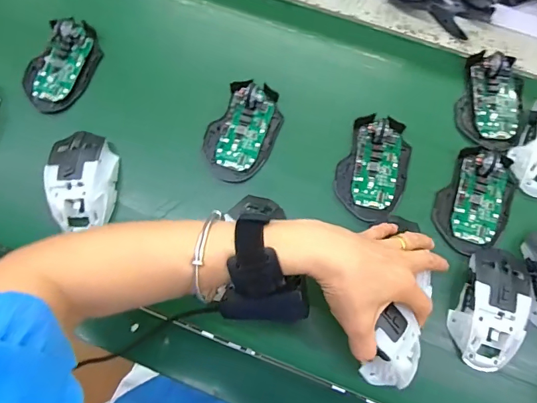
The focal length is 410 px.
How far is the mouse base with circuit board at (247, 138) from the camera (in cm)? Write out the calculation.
Endpoints: (268, 86), (219, 178)
True span ≈ 11.5 cm
Apparent span = √((268 − 219)² + (178 − 86)²) = 104 px
Depth = focal length × true span / apparent span = 410 × 11.5 / 104 = 45.3 cm
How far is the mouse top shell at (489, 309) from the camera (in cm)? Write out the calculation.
Endpoints: (513, 255), (469, 367)
True span ≈ 11.7 cm
Apparent span = √((513 − 469)² + (367 − 255)²) = 120 px
Depth = focal length × true span / apparent span = 410 × 11.7 / 120 = 40.0 cm
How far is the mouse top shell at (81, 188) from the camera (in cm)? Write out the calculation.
Endpoints: (81, 131), (81, 231)
True span ≈ 10.7 cm
Apparent span = 231 − 131 = 100 px
Depth = focal length × true span / apparent span = 410 × 10.7 / 100 = 43.9 cm
